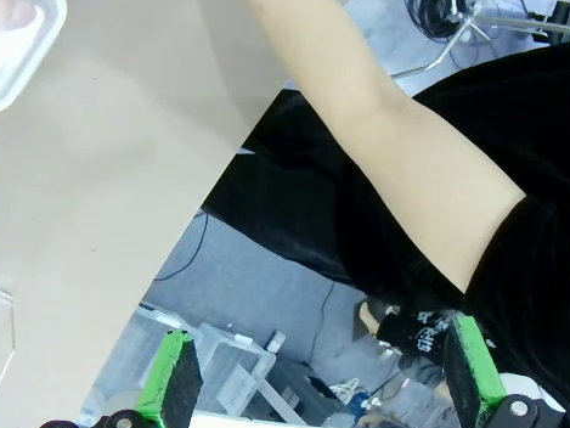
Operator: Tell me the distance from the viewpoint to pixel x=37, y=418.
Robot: approx. 50.1 centimeters
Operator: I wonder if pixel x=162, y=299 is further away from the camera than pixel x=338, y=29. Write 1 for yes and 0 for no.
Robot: 1
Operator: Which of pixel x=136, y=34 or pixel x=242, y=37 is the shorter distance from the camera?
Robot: pixel x=136, y=34
